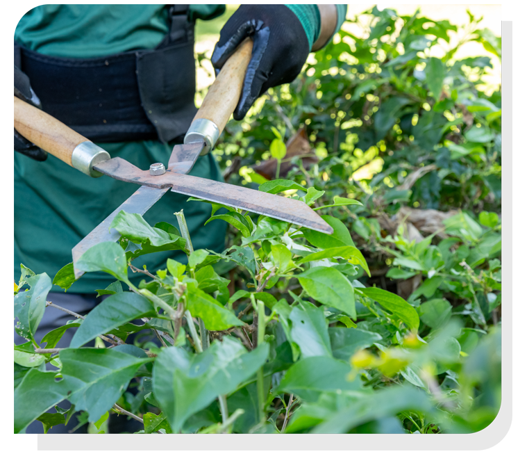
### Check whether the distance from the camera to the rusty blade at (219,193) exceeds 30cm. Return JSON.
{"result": true}

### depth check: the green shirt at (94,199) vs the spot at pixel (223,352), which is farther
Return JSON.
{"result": "green shirt at (94,199)"}

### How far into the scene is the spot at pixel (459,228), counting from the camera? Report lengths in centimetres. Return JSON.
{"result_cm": 91.3}

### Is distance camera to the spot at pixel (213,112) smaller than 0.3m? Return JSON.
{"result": false}

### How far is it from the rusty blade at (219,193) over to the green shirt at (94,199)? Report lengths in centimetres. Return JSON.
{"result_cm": 44.4}

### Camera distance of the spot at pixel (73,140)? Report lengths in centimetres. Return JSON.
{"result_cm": 74.1}

